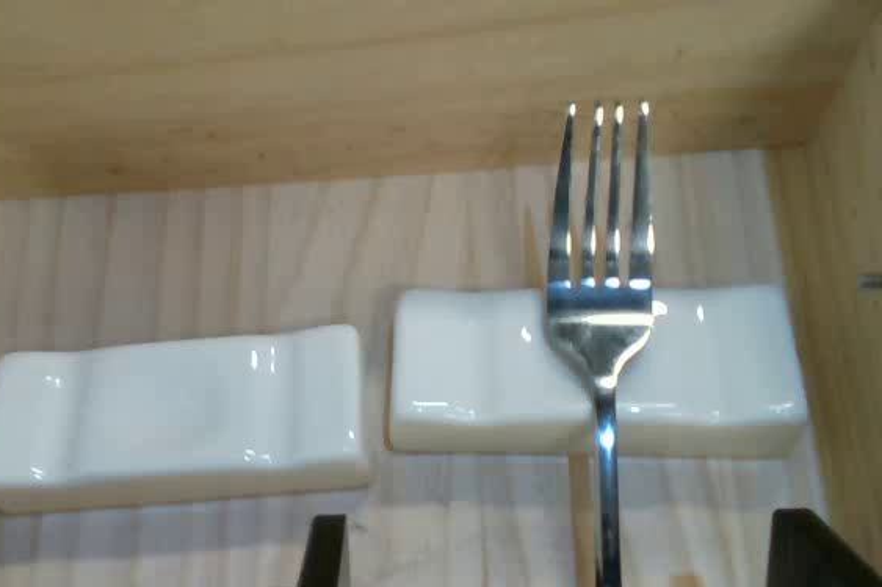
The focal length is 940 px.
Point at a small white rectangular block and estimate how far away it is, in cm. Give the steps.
Pixel: (232, 415)
Opposite edges: (162, 343), (174, 501)
Size in the image = sqrt((174 - 162)^2 + (501 - 343)^2) = 158 px
Physical size ≈ 4.4 cm
Distance from the camera = focal length * physical size / size in the image = 940 * 4.4 / 158 = 26.2 cm
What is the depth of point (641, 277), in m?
0.246
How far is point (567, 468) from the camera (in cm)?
25.5
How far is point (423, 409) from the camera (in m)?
0.249
